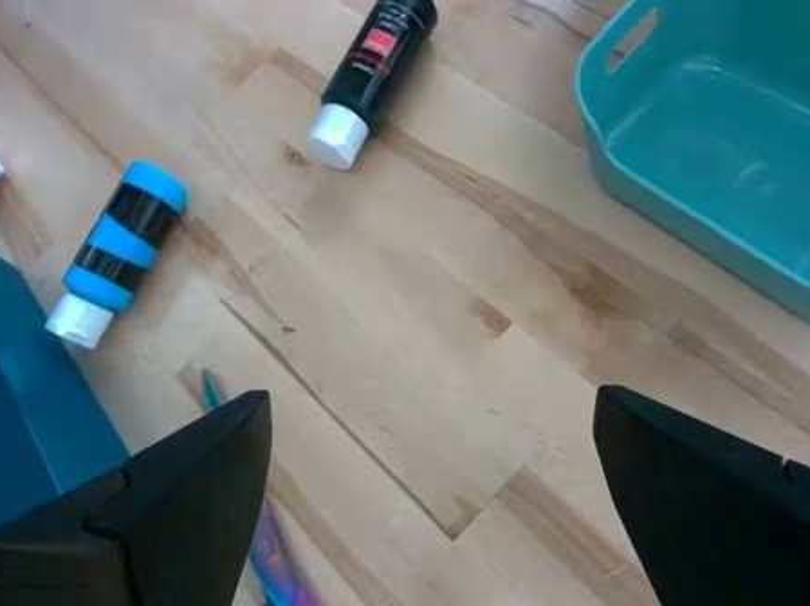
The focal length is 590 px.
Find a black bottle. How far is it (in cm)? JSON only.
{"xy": [399, 26], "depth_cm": 29.9}
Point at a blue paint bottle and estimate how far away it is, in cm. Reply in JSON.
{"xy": [110, 267], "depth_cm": 29.9}
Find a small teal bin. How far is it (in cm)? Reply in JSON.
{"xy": [780, 110], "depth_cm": 26.1}
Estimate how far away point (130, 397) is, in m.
0.302
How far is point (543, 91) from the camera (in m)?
0.298
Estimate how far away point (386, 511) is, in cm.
25.1
